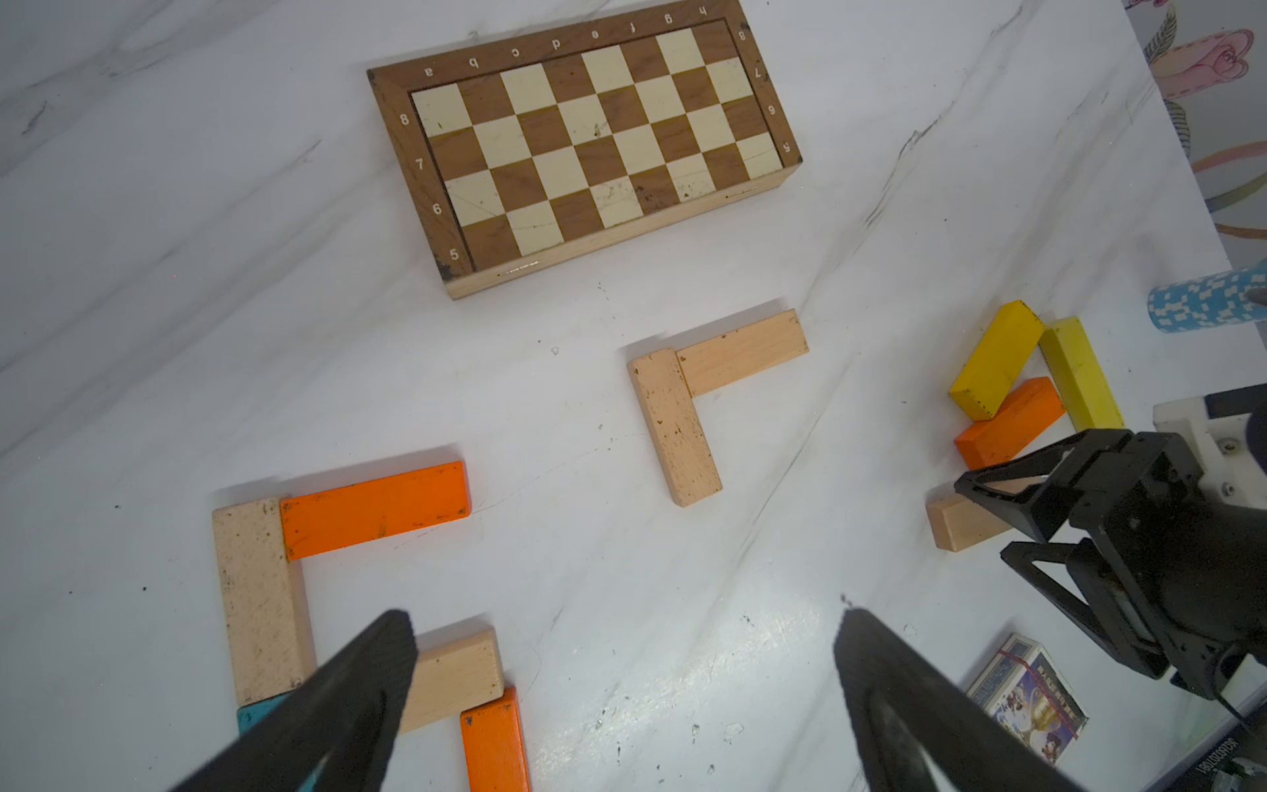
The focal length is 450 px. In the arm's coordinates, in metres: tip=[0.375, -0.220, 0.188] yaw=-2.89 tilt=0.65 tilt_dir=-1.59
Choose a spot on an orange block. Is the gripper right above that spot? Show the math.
Orange block: pixel (398, 504)
Going straight down, the gripper lands at: (569, 523)
Error right in the picture ≈ -0.091 m
Error up in the picture ≈ 0.014 m
Picture right, in the arm's axes = (cos(yaw), sin(yaw)) = (cos(-2.89), sin(-2.89)) = (-0.969, -0.249)
Picture up, in the arm's axes = (-sin(yaw), cos(yaw)) = (0.249, -0.969)
Move = error right × picture right + error up × picture up = -0.091 × (-0.969, -0.249) + 0.014 × (0.249, -0.969) = (0.092, 0.009) m
Target = tip + move = (0.375, -0.220) + (0.092, 0.009) = (0.467, -0.211) m
Distance to move = √(0.092² + 0.009²) = 0.092 m
Lined up (within 0.02 m)? 0.092 ≥ 0.02, so no
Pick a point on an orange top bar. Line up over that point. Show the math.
Orange top bar: pixel (490, 724)
Going straight down, the gripper lands at: (569, 523)
Error right in the picture ≈ -0.040 m
Error up in the picture ≈ -0.093 m
Picture right, in the arm's axes = (cos(yaw), sin(yaw)) = (cos(-2.89), sin(-2.89)) = (-0.969, -0.249)
Picture up, in the arm's axes = (-sin(yaw), cos(yaw)) = (0.249, -0.969)
Move = error right × picture right + error up × picture up = -0.040 × (-0.969, -0.249) + (-0.093) × (0.249, -0.969) = (0.016, 0.100) m
Target = tip + move = (0.375, -0.220) + (0.016, 0.100) = (0.391, -0.120) m
Distance to move = √(0.016² + 0.100²) = 0.101 m
Lined up before the move (within 0.02 m)? 0.101 ≥ 0.02, so no
